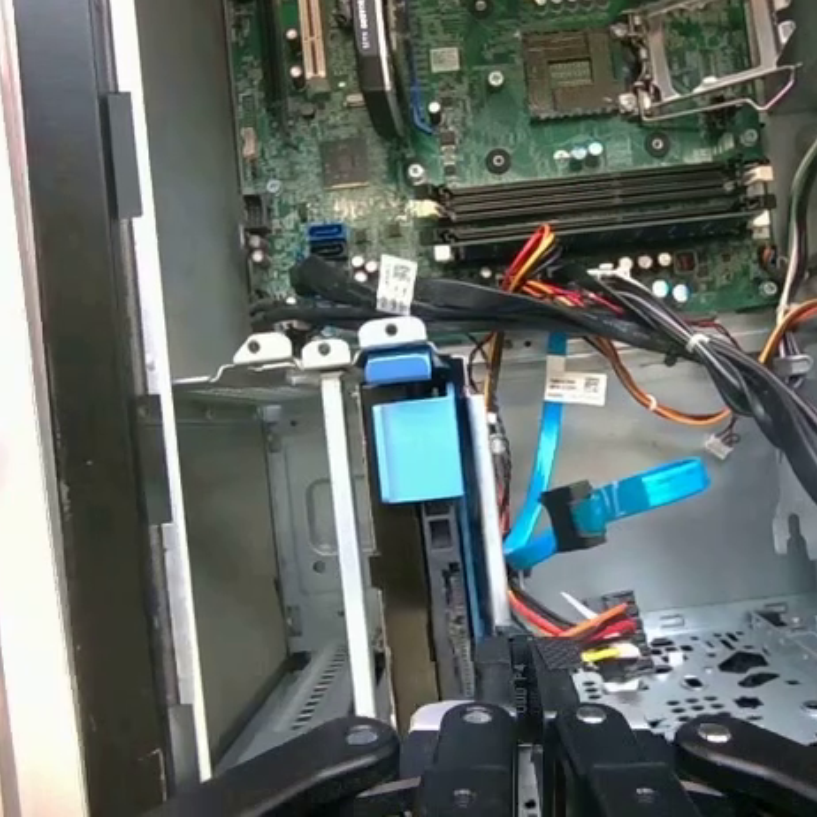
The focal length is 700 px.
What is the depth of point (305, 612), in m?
0.333
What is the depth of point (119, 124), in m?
0.172
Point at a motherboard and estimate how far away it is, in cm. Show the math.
Pixel: (432, 114)
Opposite edges: (239, 139), (761, 139)
Size in the image = 761 - 239 = 522 px
Real size ≈ 24.2 cm
Depth = focal length × real size / size in the image = 700 × 24.2 / 522 = 32.5 cm
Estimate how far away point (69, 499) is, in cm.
16.5
